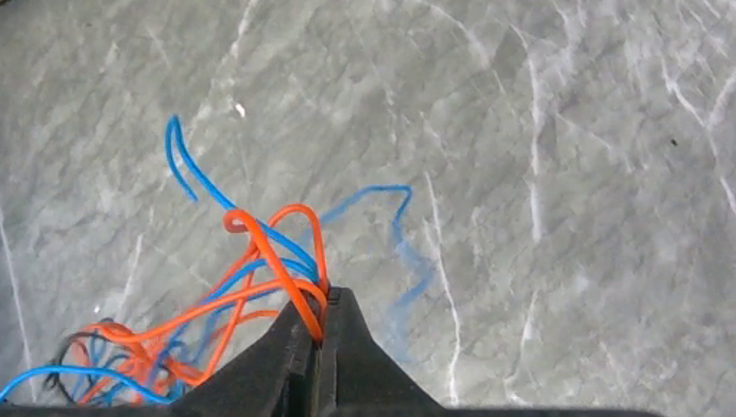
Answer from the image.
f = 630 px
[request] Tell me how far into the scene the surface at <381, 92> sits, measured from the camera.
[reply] approximately 29.8cm
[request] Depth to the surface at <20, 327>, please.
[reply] approximately 33.2cm
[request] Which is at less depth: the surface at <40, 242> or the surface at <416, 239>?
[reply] the surface at <416, 239>
